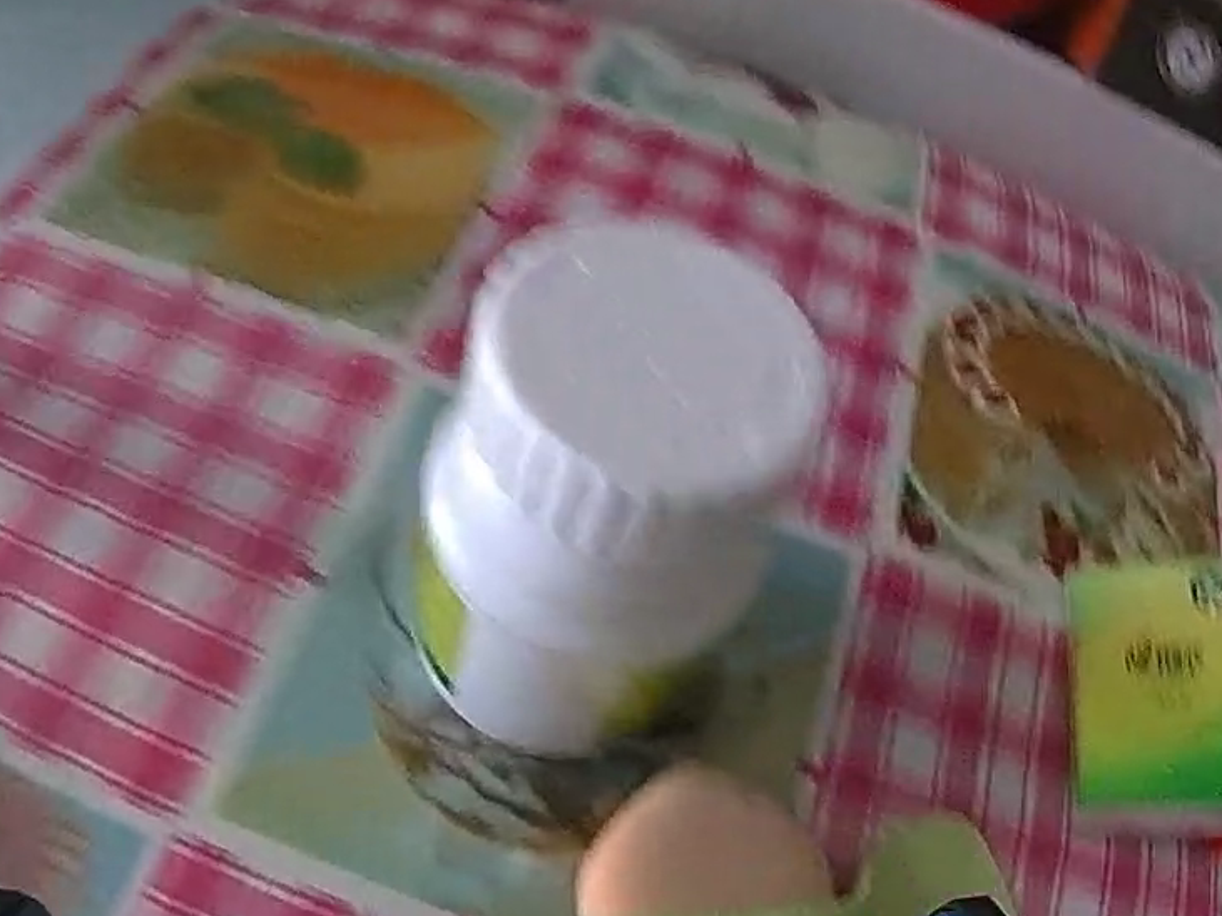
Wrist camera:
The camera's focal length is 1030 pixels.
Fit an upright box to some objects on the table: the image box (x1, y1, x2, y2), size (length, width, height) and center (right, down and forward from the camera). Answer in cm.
- white plastic bottle: [416, 222, 827, 754]; [5.4, 5.1, 9.8]; [-0.7, 1.5, 17.6] cm

